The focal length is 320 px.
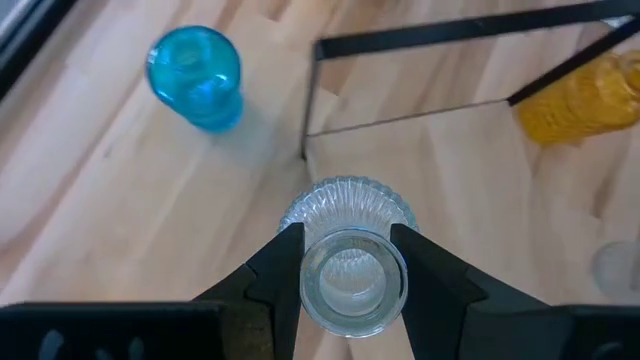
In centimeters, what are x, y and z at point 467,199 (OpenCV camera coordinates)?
(12.8, 1.5, 28.4)

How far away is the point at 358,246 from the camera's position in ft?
0.29

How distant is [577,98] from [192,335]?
0.36 m

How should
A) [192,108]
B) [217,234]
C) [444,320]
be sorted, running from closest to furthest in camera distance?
[444,320], [192,108], [217,234]

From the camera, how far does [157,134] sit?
0.31 metres

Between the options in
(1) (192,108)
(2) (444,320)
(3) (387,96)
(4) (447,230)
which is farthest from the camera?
(3) (387,96)

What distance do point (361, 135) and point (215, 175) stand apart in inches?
5.61

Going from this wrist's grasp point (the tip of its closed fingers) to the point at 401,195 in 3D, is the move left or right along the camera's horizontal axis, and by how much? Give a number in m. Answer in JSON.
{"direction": "right", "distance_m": 0.058}

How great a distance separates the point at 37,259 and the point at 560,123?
19.53 inches

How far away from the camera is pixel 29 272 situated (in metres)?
0.28

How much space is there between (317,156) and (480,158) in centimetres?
14.8

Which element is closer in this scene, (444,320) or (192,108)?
(444,320)

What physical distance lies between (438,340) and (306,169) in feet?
0.84

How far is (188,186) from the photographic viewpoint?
0.30m

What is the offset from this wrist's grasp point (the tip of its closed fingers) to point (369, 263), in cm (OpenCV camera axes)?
(0.3, 0.3, -2.0)

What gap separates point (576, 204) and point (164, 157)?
1.400 feet

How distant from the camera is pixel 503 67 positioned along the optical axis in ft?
1.19

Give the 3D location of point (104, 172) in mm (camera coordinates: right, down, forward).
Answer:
(-202, -9, 298)

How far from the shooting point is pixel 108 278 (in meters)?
0.28

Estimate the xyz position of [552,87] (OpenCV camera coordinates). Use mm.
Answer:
(228, -94, 317)

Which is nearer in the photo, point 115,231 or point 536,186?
point 115,231

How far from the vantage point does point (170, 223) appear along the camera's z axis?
0.30 metres

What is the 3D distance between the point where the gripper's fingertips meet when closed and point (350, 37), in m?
0.09

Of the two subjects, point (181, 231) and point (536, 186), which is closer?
point (181, 231)

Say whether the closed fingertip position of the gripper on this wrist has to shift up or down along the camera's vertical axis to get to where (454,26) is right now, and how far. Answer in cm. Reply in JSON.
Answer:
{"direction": "up", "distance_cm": 9.4}

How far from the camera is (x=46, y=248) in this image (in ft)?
0.92

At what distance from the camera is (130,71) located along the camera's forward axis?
12.42 inches
